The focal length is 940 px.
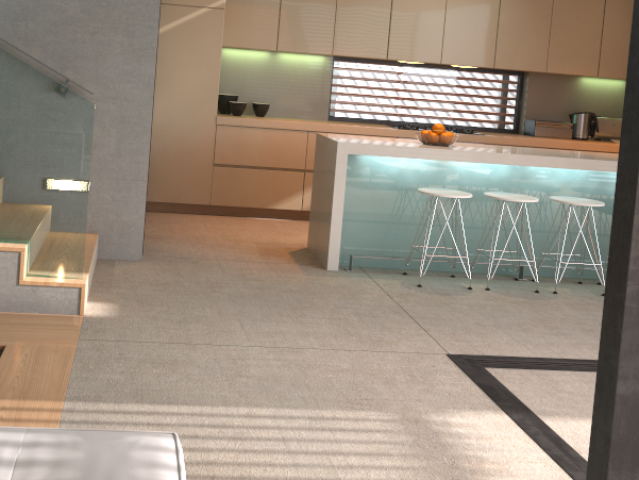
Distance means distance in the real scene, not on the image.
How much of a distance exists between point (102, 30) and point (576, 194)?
3.62 m

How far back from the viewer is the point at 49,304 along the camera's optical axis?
16.2ft

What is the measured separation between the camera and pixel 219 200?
847cm

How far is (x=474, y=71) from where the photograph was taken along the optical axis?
373 inches

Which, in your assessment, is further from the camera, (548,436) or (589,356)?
(589,356)

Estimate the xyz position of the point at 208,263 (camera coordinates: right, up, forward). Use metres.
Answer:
(-0.76, -0.16, 6.51)

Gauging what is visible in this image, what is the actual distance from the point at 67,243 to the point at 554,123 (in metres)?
5.79

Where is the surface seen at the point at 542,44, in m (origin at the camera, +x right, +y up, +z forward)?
(2.14, 1.87, 8.98)

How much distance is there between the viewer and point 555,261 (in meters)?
7.13

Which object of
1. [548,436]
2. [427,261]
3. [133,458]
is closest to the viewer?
[133,458]

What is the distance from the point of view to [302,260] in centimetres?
691

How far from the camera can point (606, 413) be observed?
9.90 feet

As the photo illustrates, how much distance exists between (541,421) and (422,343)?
1087 mm

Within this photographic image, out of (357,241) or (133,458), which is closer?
(133,458)

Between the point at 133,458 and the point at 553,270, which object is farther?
the point at 553,270

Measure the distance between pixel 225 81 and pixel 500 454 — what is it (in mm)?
5885

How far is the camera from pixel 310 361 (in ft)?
15.1

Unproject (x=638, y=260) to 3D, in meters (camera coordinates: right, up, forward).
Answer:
(0.95, -0.05, 2.90)

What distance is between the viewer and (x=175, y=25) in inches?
319

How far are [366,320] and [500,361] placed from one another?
83 centimetres

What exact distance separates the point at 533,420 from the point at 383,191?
294 centimetres

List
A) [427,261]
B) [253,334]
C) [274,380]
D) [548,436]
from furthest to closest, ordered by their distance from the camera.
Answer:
1. [427,261]
2. [253,334]
3. [274,380]
4. [548,436]

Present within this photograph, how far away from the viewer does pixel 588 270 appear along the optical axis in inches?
283
